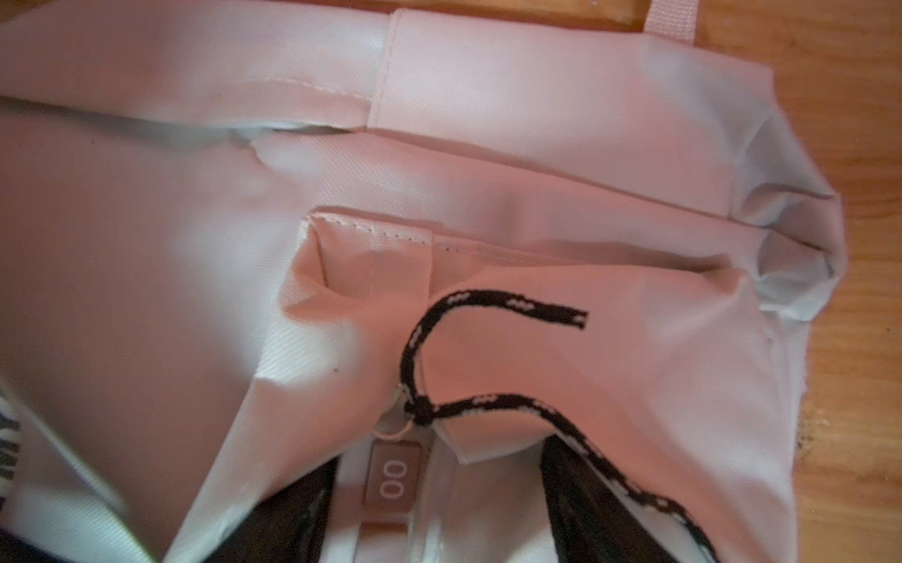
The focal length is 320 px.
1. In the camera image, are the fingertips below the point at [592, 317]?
Yes.
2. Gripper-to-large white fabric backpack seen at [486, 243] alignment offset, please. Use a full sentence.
To point right at the large white fabric backpack seen at [486, 243], I need to shift 18mm right and 46mm up.
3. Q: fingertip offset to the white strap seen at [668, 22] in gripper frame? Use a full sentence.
To bring the fingertips to the white strap seen at [668, 22], the gripper must move 95mm right, 115mm up and 94mm forward.
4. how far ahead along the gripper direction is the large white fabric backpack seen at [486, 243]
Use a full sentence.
Counting only the direction the gripper points, the large white fabric backpack seen at [486, 243] is ahead of the jaw tips by 41mm.
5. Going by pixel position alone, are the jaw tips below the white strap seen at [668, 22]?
Yes.
